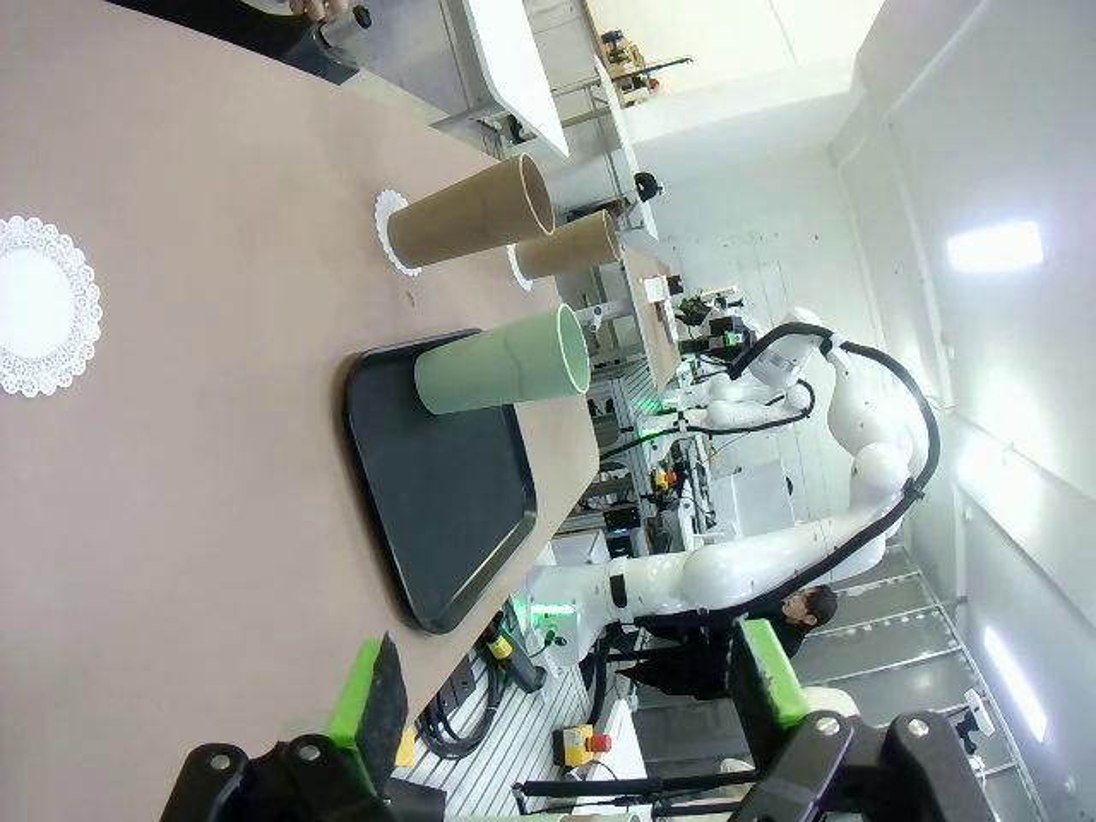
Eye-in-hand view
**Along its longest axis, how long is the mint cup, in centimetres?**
17.1 centimetres

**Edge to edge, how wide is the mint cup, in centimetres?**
7.0 centimetres

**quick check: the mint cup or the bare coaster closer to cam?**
The bare coaster

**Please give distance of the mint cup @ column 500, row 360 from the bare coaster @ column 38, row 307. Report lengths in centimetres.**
38.9 centimetres

